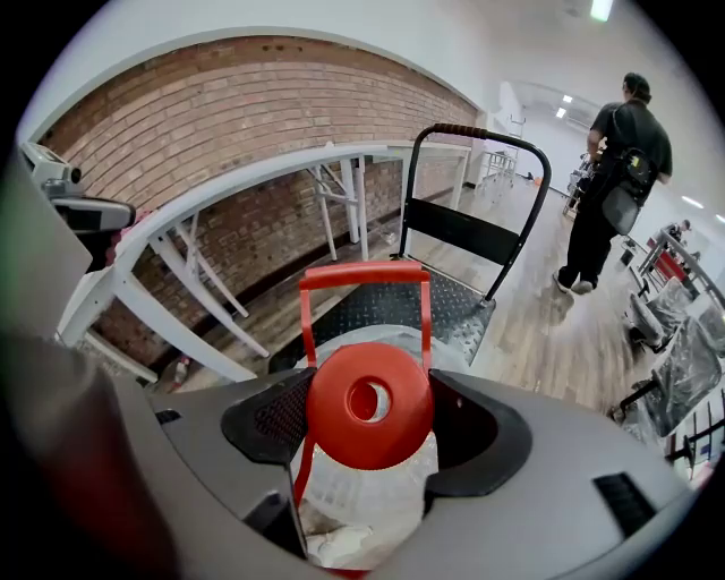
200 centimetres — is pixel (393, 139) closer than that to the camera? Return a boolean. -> True
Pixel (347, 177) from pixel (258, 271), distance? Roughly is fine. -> 85 centimetres.
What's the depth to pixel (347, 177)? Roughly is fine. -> 102 centimetres.
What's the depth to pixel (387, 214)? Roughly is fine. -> 161 centimetres.
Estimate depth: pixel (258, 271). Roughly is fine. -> 98 centimetres.
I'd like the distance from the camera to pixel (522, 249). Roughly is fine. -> 131 centimetres.
